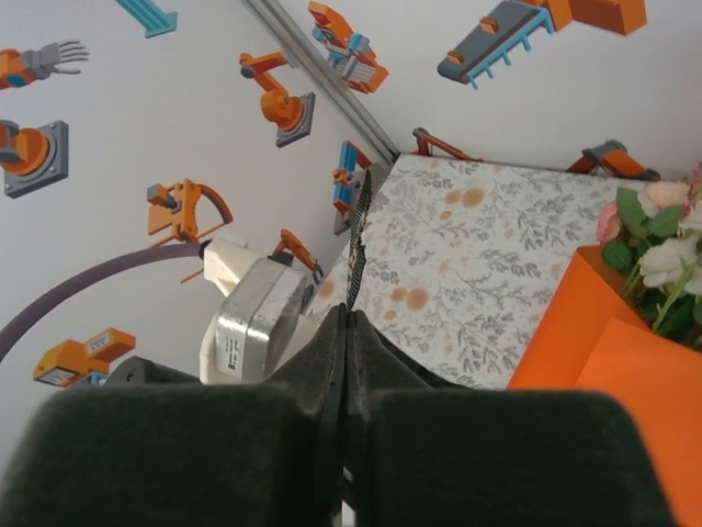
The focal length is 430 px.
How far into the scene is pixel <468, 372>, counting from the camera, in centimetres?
60.7 centimetres
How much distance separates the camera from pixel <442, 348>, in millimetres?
648 millimetres
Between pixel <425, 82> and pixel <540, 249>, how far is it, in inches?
12.6 inches
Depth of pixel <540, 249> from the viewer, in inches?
24.8 inches
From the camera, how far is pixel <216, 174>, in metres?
0.754 metres
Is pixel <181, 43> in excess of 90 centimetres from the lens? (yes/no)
no
